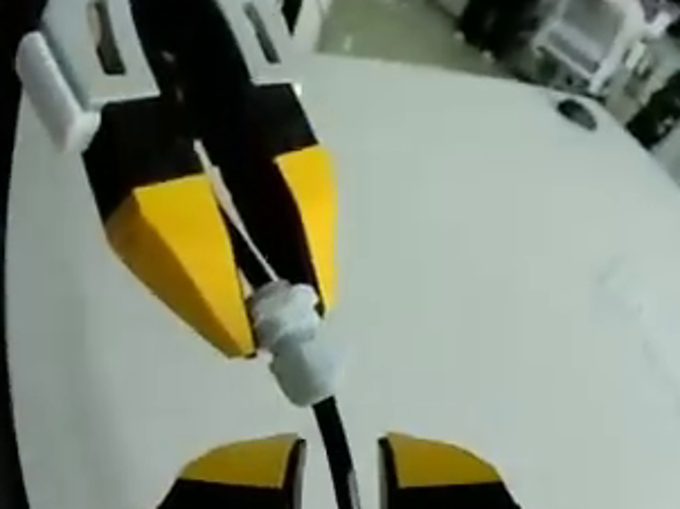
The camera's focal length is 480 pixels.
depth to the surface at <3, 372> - 23.7 cm
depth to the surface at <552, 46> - 238.9 cm
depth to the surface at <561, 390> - 37.1 cm
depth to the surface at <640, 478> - 32.9 cm
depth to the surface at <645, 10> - 245.5 cm
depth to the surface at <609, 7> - 207.0 cm
